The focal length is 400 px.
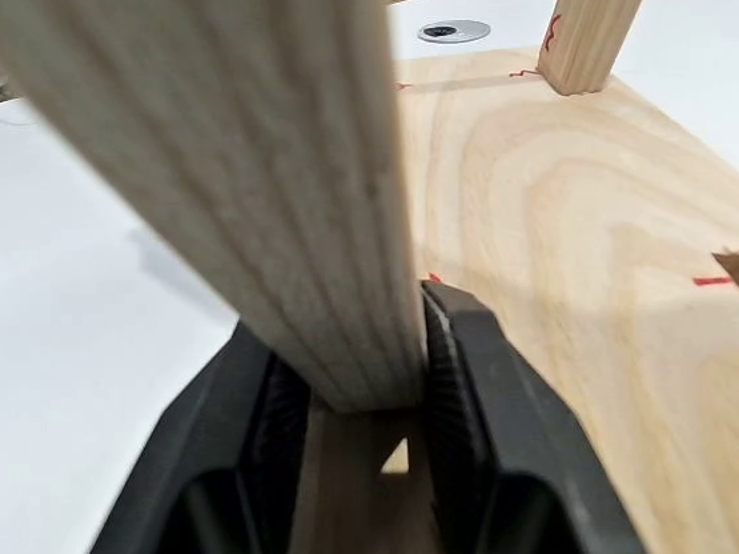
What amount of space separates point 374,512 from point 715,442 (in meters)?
0.067

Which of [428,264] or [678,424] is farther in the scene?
[428,264]

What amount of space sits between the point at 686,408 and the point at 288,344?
81mm

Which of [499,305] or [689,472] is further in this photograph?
[499,305]

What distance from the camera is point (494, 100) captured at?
0.609ft

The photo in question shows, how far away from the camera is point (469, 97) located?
0.623 ft

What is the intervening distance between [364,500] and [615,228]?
0.102 metres

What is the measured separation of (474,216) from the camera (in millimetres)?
127

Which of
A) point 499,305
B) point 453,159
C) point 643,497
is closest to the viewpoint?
point 643,497

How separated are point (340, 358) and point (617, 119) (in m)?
0.165

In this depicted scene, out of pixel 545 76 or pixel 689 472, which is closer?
pixel 689 472

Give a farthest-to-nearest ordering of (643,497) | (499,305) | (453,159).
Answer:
(453,159), (499,305), (643,497)

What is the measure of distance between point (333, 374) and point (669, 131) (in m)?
0.166

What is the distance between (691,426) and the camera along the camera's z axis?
0.079 metres

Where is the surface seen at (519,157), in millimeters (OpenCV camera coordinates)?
(55, -44, 149)

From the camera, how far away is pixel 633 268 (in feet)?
0.350

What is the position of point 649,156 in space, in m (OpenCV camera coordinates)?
(0.099, -0.043, 0.144)

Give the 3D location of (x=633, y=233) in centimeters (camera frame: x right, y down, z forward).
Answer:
(7.6, -1.2, 11.7)

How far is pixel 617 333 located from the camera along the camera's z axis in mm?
94

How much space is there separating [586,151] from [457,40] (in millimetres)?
187

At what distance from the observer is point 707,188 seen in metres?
0.128

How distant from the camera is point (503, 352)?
6.3 cm

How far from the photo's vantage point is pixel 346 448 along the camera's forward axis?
0.284 feet
